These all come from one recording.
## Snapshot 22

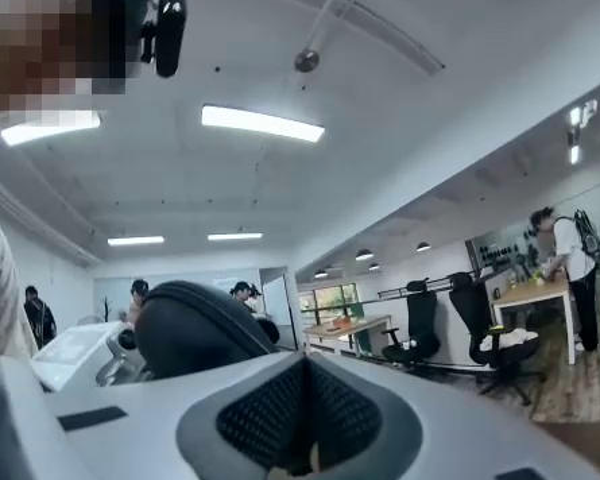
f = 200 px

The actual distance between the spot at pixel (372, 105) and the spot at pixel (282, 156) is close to 1.67 m.
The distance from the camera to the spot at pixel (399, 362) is 1.71 m.
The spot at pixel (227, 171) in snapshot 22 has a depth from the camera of 3.59 m.
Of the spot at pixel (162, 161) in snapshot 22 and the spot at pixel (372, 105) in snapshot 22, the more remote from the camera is the spot at pixel (162, 161) in snapshot 22.
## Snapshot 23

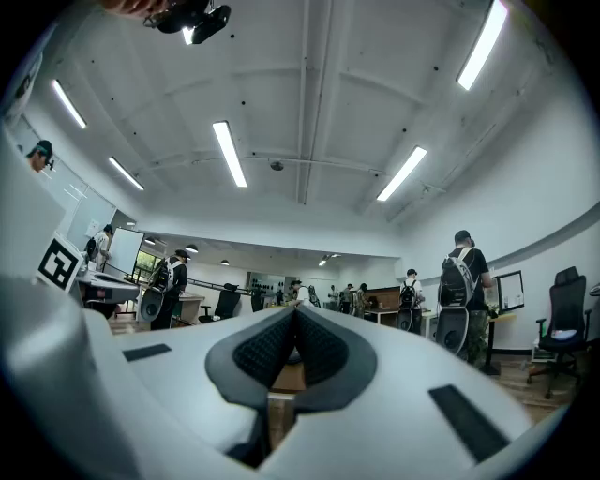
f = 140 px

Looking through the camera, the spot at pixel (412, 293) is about 2.01 m away.
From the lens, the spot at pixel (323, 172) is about 2.77 m away.
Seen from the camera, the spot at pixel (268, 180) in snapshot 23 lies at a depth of 3.24 m.
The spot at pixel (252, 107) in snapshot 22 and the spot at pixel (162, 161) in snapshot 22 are 1.79 m apart.
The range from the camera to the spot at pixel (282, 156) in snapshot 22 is 3.44 m.
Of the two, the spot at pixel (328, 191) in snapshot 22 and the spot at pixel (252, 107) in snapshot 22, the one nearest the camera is the spot at pixel (252, 107) in snapshot 22.
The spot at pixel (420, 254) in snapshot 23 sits 2.67 m from the camera.
